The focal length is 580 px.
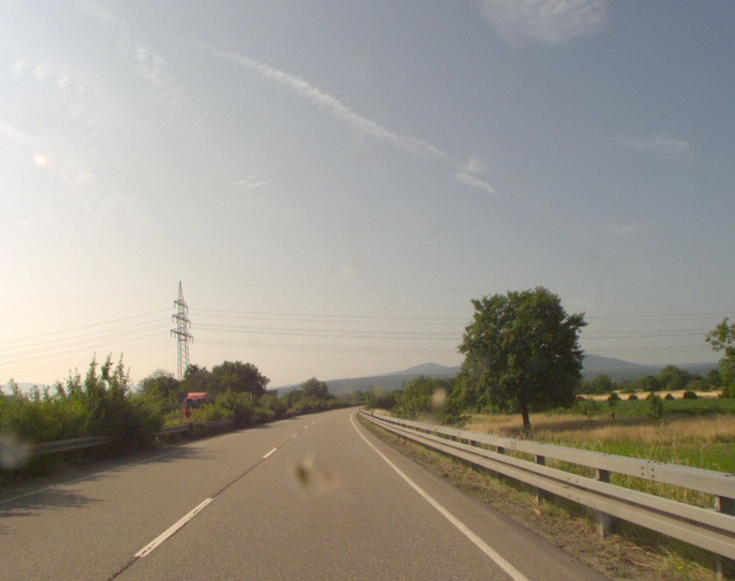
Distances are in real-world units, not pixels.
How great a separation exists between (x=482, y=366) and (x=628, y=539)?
2415 inches

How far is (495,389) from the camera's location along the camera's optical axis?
208 feet

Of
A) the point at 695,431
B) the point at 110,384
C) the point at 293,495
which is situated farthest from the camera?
the point at 695,431

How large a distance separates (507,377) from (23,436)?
5520 cm

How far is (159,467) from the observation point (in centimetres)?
1487

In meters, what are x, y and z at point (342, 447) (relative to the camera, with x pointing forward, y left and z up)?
(21.69, 1.04, -5.95)

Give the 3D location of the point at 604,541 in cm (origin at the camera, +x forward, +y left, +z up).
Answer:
(640, -264, -277)

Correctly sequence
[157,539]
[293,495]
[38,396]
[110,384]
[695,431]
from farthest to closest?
[695,431] > [110,384] > [38,396] > [293,495] > [157,539]

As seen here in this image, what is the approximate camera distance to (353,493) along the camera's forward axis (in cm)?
980

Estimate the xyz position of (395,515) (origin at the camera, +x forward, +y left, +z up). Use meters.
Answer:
(7.82, -0.38, -3.10)

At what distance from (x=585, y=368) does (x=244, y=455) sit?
2213 inches

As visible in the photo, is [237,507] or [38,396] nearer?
[237,507]

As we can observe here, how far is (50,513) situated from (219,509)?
256 centimetres

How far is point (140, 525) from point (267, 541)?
6.76 ft

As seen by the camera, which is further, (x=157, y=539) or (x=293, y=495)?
(x=293, y=495)

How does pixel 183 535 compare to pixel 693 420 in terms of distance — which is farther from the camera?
pixel 693 420

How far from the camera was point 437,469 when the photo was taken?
13853mm

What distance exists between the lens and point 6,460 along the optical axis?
474 inches

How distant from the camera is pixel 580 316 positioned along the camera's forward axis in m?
70.5

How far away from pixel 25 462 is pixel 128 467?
2.90m

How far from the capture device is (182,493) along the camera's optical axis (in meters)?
9.92

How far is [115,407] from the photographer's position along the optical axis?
17.9 m

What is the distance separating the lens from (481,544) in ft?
19.9
